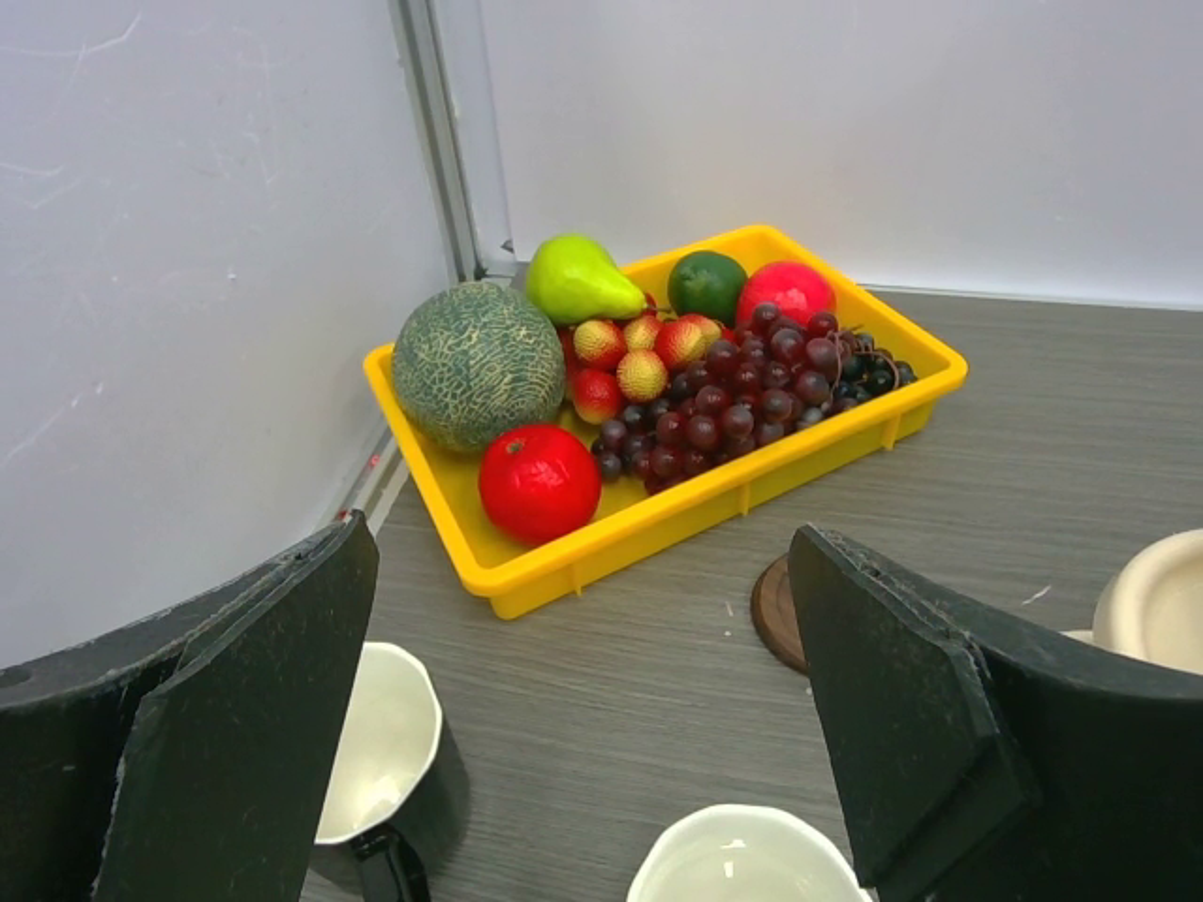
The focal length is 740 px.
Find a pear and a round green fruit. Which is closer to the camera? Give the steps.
Pear: at (579, 280), depth ≈ 52.0 cm
Round green fruit: at (709, 282), depth ≈ 57.9 cm
Compare the depths: 52.0 < 57.9
Closer to the camera: pear
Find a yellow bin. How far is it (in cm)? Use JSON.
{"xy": [715, 513], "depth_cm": 47.7}
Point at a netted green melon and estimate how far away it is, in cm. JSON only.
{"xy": [480, 363], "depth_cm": 46.6}
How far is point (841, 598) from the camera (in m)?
0.12
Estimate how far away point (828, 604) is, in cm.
12.7
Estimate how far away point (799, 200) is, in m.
0.67
